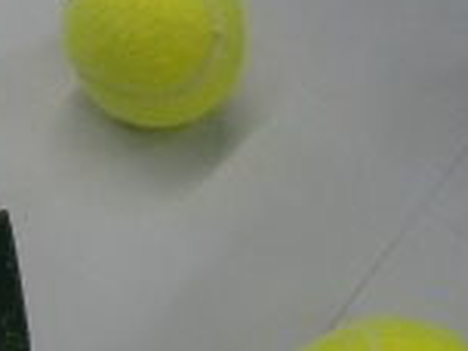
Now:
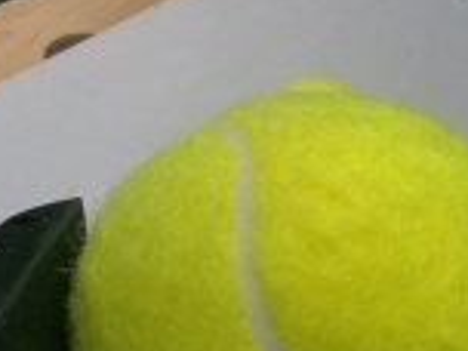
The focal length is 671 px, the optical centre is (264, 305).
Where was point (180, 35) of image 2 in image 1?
out of view
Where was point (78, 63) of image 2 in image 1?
out of view
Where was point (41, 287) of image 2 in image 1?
on the gripper
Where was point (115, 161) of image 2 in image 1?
out of view
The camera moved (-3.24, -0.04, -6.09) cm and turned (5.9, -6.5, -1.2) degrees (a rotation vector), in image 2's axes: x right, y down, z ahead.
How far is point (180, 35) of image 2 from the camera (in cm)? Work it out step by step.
Same point in image 1: out of view, so can't triangulate
Depth ≈ 42.9 cm
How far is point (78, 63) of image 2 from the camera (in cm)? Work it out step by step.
Same point in image 1: out of view, so can't triangulate
Depth ≈ 40.3 cm
